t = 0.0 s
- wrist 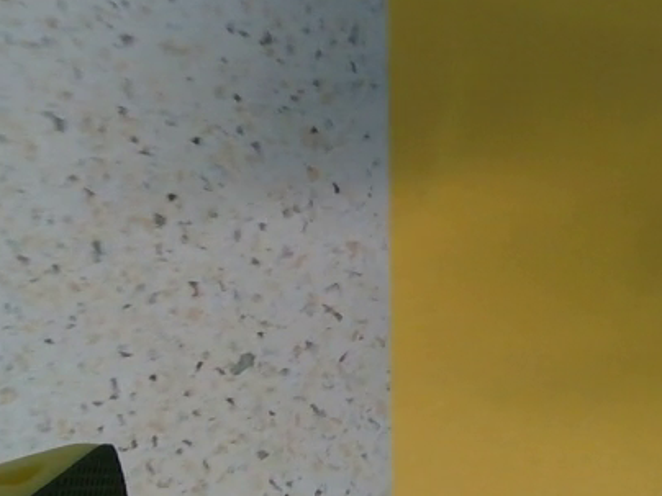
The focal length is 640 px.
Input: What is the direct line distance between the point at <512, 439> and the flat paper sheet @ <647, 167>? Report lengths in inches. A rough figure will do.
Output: 2
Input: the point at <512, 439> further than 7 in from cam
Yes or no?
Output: No
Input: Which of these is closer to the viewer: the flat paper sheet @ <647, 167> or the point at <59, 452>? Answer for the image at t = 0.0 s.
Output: point at <59, 452>
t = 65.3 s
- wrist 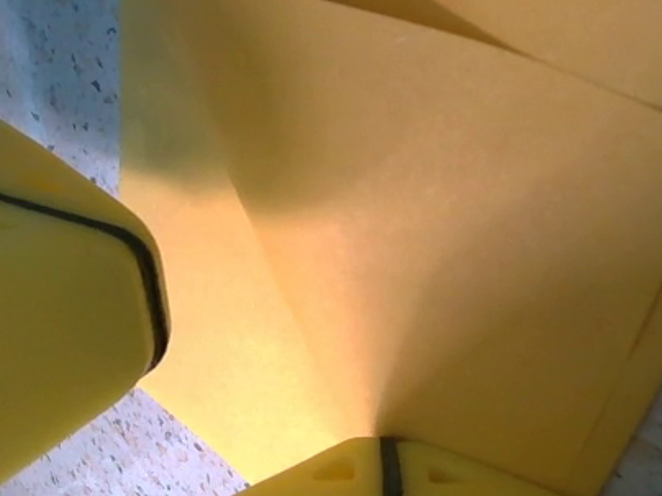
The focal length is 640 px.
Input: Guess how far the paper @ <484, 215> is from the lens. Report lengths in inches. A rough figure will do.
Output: 3
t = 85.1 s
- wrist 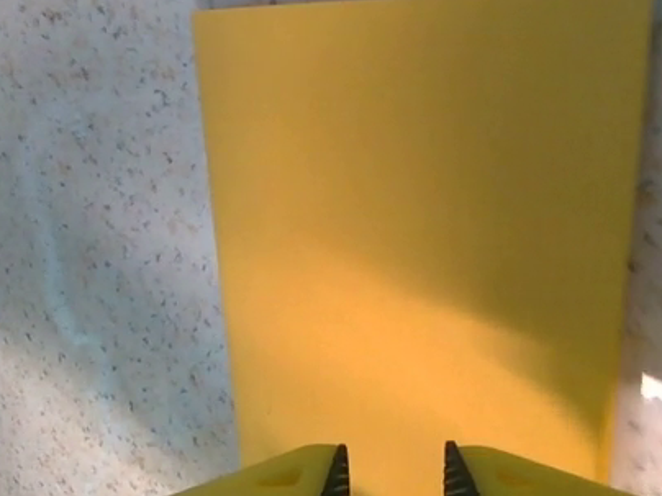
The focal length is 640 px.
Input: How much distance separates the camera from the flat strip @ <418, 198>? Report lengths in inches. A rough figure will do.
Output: 5
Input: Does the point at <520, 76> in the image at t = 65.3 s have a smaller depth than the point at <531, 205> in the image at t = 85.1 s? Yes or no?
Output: Yes
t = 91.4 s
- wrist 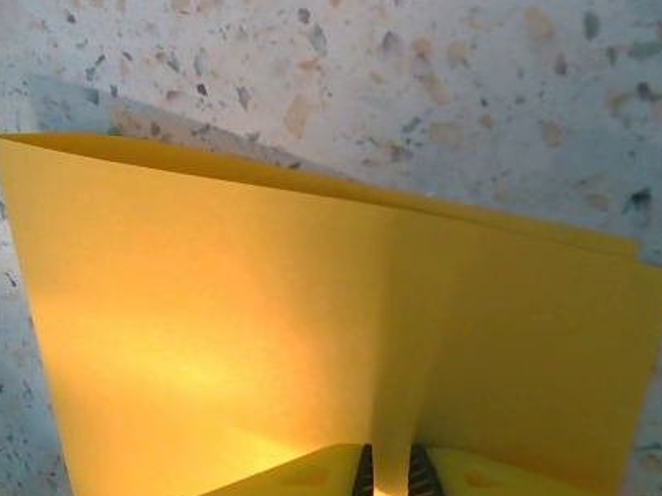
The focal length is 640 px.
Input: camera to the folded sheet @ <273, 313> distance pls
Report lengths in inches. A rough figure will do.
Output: 4
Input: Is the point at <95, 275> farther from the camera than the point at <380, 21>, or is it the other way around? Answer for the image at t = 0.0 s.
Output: point at <95, 275>
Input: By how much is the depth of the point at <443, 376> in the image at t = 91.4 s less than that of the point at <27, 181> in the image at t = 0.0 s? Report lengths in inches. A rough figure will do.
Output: 3
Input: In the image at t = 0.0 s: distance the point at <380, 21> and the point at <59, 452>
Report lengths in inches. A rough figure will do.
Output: 4
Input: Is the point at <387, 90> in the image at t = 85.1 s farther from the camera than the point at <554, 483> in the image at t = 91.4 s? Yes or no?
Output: Yes
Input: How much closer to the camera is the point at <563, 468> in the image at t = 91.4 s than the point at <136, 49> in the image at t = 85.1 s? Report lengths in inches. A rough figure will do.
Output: 3
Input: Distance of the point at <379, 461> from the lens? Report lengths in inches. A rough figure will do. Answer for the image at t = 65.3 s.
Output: 3
